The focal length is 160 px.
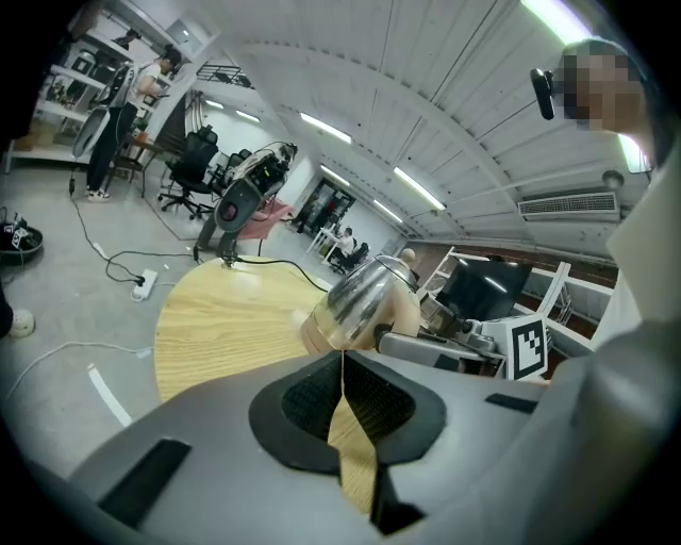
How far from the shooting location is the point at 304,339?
0.269 m

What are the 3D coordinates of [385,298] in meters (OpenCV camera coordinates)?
(0.064, 0.039, 0.226)

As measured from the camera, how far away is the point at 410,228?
4868 mm

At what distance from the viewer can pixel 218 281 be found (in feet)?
0.816

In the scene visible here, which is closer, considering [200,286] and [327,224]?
[200,286]

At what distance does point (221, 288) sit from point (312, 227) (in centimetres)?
510.5

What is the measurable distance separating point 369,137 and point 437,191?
5.946 feet

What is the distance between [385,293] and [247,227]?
1750 mm

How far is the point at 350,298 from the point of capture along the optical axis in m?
0.244

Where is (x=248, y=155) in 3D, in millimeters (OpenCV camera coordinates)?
(-1562, -1951, 2138)

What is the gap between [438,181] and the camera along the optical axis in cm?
260.7

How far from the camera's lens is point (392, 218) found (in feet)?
16.217

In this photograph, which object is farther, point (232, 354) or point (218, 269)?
point (218, 269)

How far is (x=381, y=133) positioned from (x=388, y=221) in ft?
9.465

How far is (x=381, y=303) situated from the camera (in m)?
0.226

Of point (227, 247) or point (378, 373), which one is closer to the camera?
point (378, 373)

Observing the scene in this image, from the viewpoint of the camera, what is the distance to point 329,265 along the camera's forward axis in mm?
4393

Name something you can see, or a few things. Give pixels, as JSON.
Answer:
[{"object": "tan band", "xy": [316, 339]}]
